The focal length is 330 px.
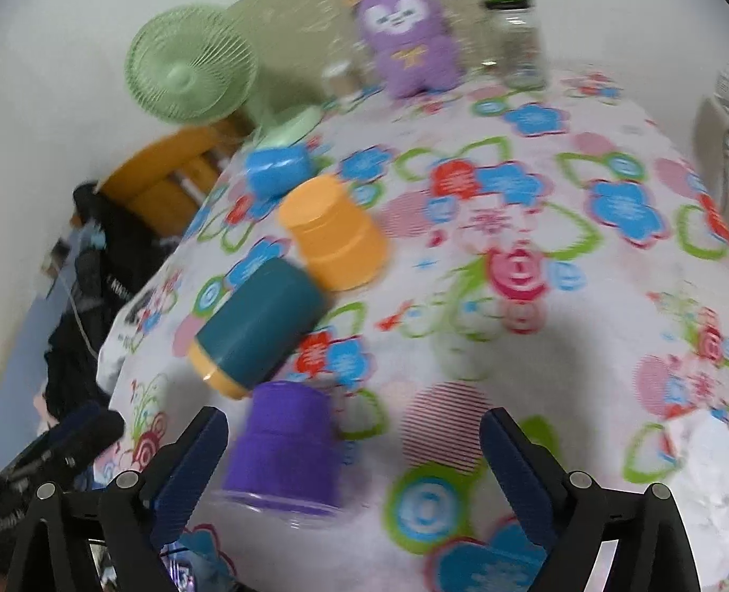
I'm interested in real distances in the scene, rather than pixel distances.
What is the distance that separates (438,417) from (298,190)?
18.8 centimetres

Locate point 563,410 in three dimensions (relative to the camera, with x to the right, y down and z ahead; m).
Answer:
(0.117, 0.064, 0.157)

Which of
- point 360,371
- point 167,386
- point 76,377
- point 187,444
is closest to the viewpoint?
point 187,444

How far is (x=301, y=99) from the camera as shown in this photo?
1.870 ft

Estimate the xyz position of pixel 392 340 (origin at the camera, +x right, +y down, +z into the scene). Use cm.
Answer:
(1.9, 3.1, 22.8)

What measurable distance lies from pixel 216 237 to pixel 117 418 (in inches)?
13.23

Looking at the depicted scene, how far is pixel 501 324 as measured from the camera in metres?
0.202

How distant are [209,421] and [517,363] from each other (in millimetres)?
172

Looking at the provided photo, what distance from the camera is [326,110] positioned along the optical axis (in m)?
0.539

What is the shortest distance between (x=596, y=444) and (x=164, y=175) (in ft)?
3.223

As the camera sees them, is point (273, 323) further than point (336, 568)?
Yes

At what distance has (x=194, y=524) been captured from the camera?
7.70 inches

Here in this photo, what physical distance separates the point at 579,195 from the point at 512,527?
25.8cm

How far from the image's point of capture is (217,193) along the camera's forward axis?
20.10 inches

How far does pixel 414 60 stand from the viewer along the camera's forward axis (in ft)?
1.264

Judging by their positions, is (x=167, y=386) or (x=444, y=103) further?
(x=444, y=103)

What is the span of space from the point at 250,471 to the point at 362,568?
0.309ft

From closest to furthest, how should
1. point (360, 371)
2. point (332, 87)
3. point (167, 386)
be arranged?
1. point (360, 371)
2. point (167, 386)
3. point (332, 87)

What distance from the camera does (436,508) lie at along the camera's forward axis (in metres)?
0.154

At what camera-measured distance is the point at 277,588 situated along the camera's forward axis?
0.488 feet

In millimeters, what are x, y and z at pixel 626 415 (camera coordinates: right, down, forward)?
(156, 66, 136)

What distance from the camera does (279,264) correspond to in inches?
9.50

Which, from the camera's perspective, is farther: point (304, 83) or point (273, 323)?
point (304, 83)
